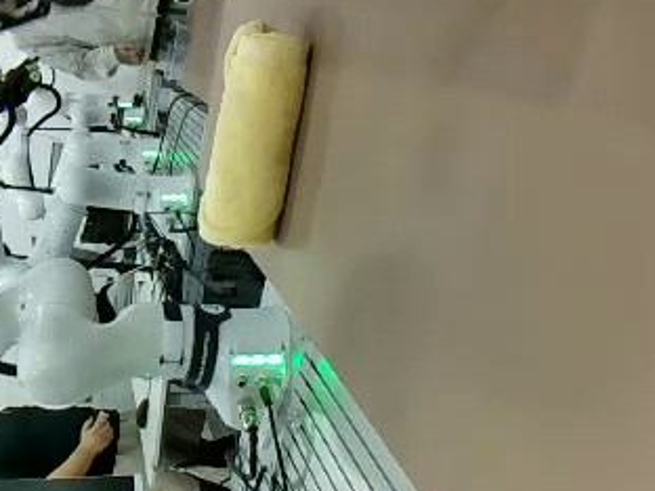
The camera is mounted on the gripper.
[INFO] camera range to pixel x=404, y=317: 48.4 cm.
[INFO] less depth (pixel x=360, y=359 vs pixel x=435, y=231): Pixel x=435, y=231.
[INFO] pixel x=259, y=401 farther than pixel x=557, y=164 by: 73.6 cm.
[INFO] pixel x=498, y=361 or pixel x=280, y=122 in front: Pixel x=498, y=361.
